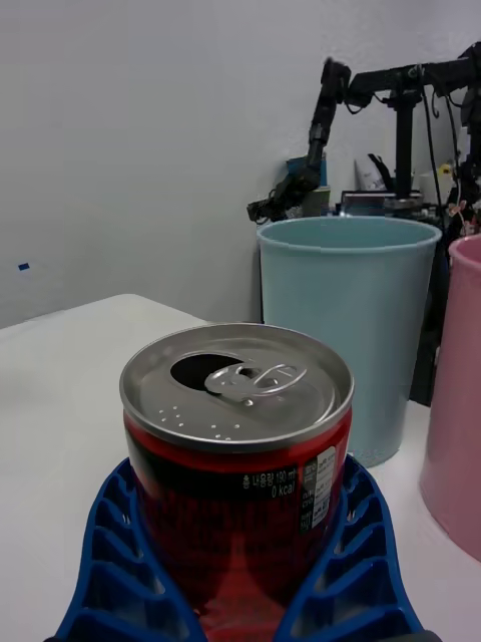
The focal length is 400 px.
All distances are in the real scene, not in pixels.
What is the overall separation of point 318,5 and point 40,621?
94.61 inches

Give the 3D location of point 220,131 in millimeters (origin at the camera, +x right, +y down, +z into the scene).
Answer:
(-65, -804, 1639)

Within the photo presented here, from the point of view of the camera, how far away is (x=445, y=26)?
109.01 inches

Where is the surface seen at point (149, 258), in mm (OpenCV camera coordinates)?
(-340, -258, 1546)

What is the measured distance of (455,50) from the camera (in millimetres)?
2971

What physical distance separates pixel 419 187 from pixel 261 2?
63.52 inches

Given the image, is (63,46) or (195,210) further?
(195,210)

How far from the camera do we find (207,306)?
71.87 inches

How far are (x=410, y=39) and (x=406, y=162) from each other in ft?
7.692

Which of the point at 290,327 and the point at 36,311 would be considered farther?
the point at 36,311

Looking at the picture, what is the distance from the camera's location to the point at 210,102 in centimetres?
157.0

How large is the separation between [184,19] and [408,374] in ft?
5.241

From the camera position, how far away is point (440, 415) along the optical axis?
1.002 feet

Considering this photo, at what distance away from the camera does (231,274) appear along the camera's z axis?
1.886m

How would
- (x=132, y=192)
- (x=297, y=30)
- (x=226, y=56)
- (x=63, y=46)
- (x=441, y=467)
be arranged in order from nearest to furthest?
(x=441, y=467), (x=63, y=46), (x=132, y=192), (x=226, y=56), (x=297, y=30)

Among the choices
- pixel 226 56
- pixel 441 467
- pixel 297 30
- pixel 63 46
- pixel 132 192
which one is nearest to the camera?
pixel 441 467

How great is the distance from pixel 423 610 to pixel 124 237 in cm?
140.1

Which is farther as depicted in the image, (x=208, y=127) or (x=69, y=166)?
(x=208, y=127)

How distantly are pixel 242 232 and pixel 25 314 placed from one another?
100.9cm

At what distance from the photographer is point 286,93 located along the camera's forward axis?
1846 mm

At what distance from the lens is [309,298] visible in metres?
0.323

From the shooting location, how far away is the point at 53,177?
1227 mm

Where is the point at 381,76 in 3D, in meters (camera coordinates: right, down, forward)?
(0.283, -0.483, 0.759)
